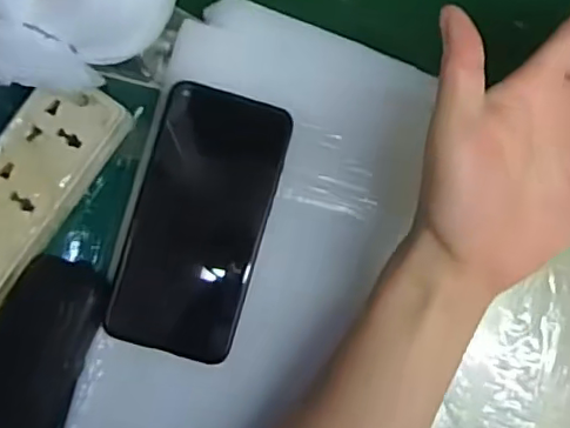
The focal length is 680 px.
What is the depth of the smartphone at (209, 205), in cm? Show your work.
Edge pixels: (234, 93), (159, 350)
True span across the view ≈ 15.6 cm
Span in the image = √((234 − 159)² + (350 − 93)²) = 268 px
Distance from the camera = focal length × true span / span in the image = 680 × 15.6 / 268 = 39.6 cm
